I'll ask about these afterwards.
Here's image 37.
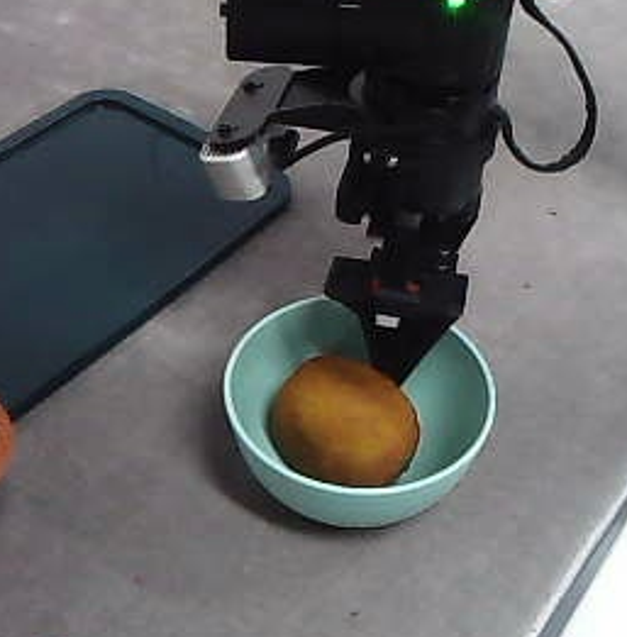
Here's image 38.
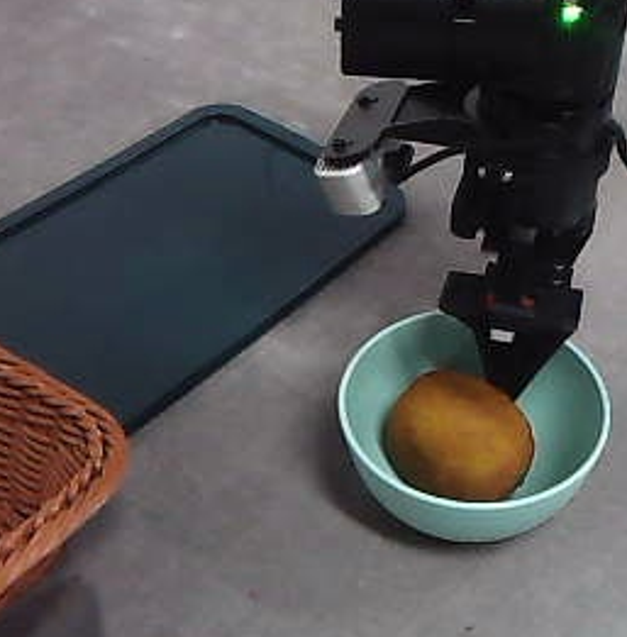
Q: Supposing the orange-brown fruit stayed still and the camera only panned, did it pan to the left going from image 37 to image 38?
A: Yes.
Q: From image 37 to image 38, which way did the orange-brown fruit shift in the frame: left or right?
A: Right.
